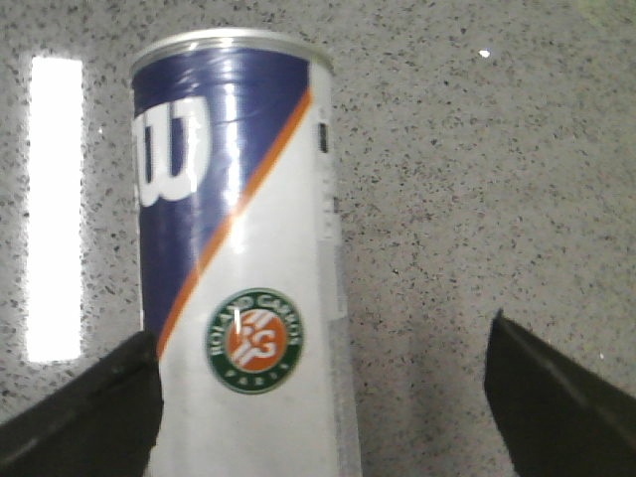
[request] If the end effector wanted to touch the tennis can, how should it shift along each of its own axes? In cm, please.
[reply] left by 2.2 centimeters / up by 2.4 centimeters / forward by 1.1 centimeters
